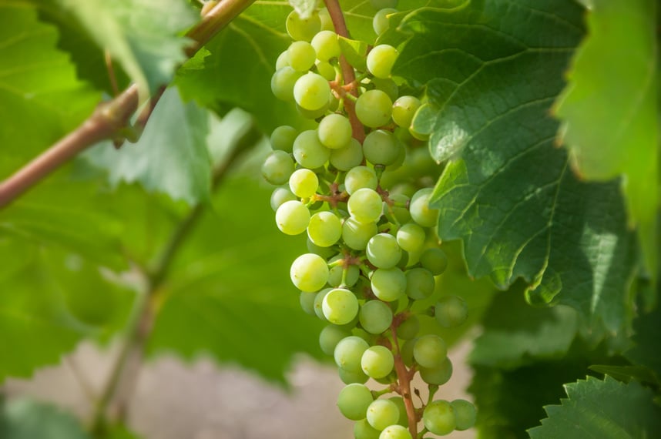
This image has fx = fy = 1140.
viewer distance to the green grape at pixel (381,147)	13.8 inches.
more remote of the surface at (72,103) and the surface at (417,119)	The surface at (72,103).
dist the grape stem at pixel (404,385) to the surface at (549,209)	2.8 inches.
